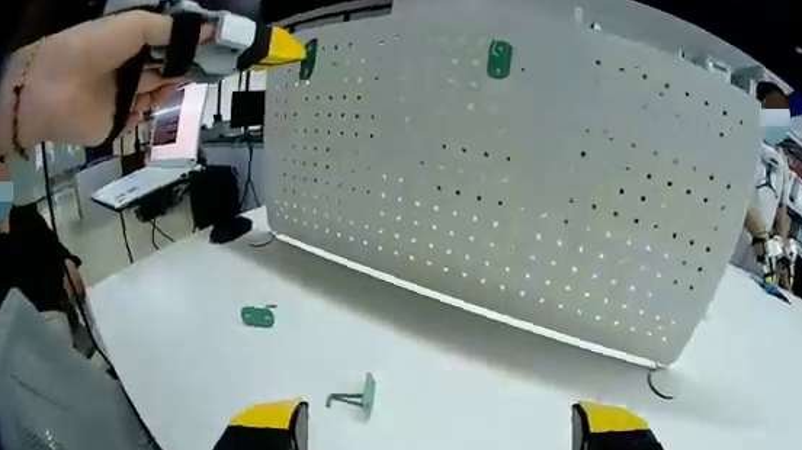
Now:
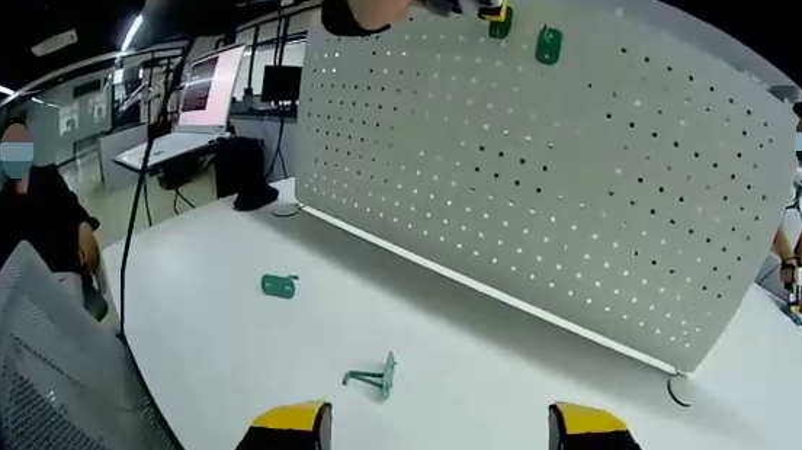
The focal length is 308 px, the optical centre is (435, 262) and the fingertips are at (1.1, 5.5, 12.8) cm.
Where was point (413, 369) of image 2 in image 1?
[393, 386]
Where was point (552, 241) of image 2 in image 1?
[518, 251]
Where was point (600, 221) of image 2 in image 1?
[564, 228]
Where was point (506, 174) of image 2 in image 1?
[467, 190]
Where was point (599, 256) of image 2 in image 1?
[566, 261]
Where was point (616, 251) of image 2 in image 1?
[583, 256]
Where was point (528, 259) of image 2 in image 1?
[496, 270]
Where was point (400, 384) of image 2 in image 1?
[380, 401]
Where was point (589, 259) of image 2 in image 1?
[556, 265]
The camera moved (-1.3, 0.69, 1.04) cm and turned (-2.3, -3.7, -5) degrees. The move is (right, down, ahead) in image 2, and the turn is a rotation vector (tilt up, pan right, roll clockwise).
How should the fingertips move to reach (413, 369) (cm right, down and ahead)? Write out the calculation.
In image 1: (393, 386)
Lens distortion: too large to triangulate
Depth: about 27.7 cm
Right of the camera: about -2.1 cm
Down from the camera: about 10.1 cm
Offset = (right, down, depth) - fingertips = (-2.1, 10.1, 27.7) - (1.1, 5.5, 12.8) = (-3.2, 4.6, 14.9) cm
Is that point where the fingertips would close? no
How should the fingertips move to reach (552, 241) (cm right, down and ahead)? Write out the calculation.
In image 1: (518, 251)
Lens distortion: too large to triangulate
Depth: about 33.4 cm
Right of the camera: about 13.4 cm
Down from the camera: about -2.4 cm
Offset = (right, down, depth) - fingertips = (13.4, -2.4, 33.4) - (1.1, 5.5, 12.8) = (12.3, -7.9, 20.6) cm
Is that point where the fingertips would close? no
